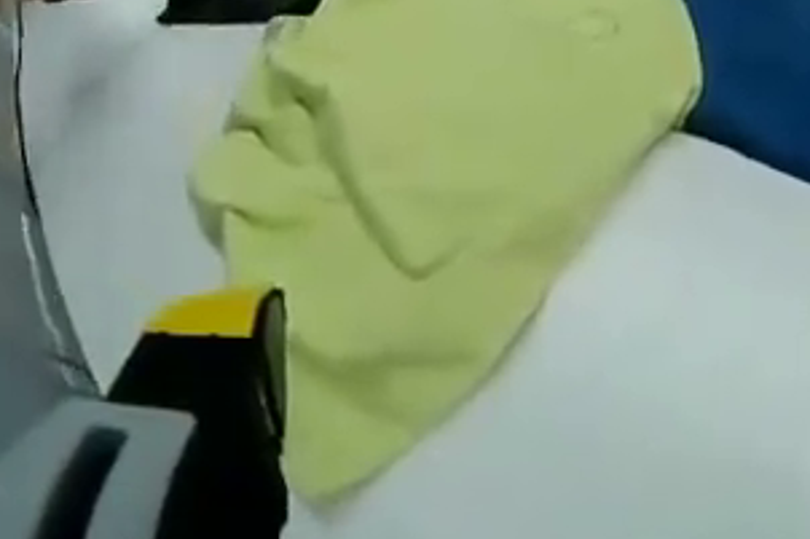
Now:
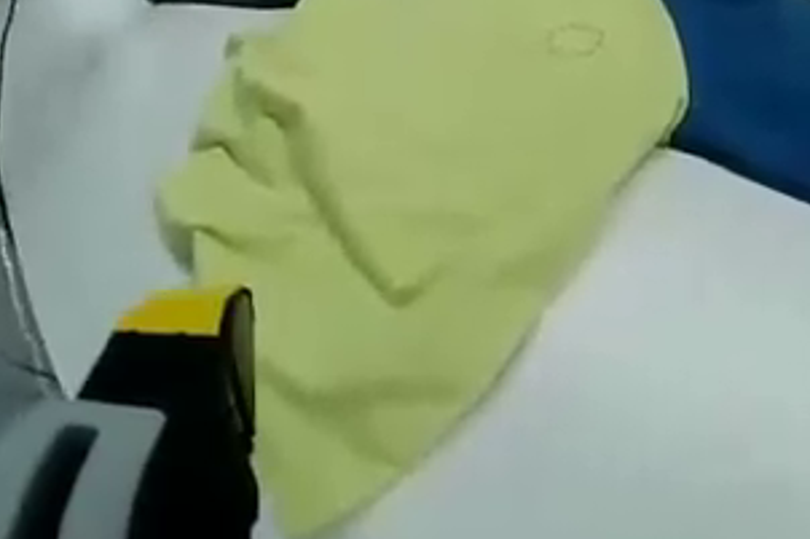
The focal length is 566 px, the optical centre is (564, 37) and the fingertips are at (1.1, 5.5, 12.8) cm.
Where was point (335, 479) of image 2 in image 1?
[354, 444]
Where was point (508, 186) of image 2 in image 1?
[524, 167]
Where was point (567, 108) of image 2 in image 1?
[583, 93]
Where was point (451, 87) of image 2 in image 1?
[473, 72]
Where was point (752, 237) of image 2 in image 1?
[759, 218]
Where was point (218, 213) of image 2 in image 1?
[248, 193]
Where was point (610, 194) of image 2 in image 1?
[621, 175]
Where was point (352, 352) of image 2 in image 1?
[372, 324]
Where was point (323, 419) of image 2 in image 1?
[342, 386]
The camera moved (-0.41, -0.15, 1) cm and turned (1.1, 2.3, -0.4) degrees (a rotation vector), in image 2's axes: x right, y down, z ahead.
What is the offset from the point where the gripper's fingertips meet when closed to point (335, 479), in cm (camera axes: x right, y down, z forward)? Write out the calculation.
In image 1: (354, 444)
Lens distortion: too large to triangulate
Estimated depth: about 14.0 cm
Right of the camera: about -8.0 cm
Down from the camera: about 15.4 cm
Offset = (right, down, depth) - fingertips = (-8.0, 15.4, 14.0) - (1.1, 5.5, 12.8) = (-9.1, 9.9, 1.2) cm
Between the fingers? no
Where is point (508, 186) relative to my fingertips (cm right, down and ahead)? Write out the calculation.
In image 1: (524, 167)
Lens distortion: small
Corrected for the turn = (524, 167) rotated by (-1.1, -2.3, 0.4) degrees = (500, 179)
Disparity in x = 500 - 508 = -8 px, too small to triangulate
Estimated depth: about 23.6 cm
Right of the camera: about -2.4 cm
Down from the camera: about 6.4 cm
Offset = (right, down, depth) - fingertips = (-2.4, 6.4, 23.6) - (1.1, 5.5, 12.8) = (-3.5, 0.9, 10.8) cm
Between the fingers? no
